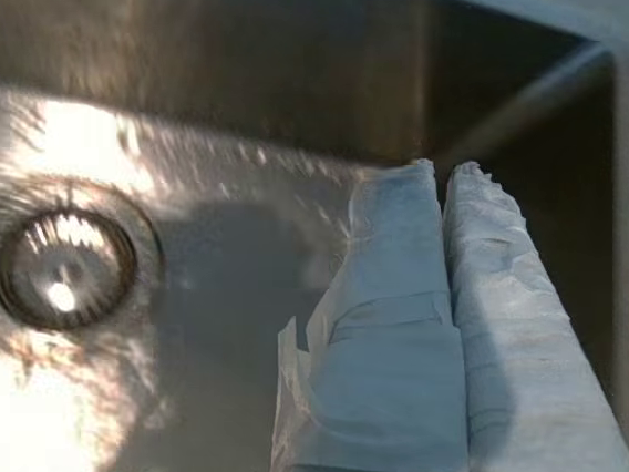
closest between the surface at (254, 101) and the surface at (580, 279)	The surface at (580, 279).
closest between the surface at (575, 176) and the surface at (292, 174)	The surface at (575, 176).
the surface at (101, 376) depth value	471 mm.
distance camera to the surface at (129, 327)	482 mm.
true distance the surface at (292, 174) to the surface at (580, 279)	233 mm.
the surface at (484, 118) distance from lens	444 mm.
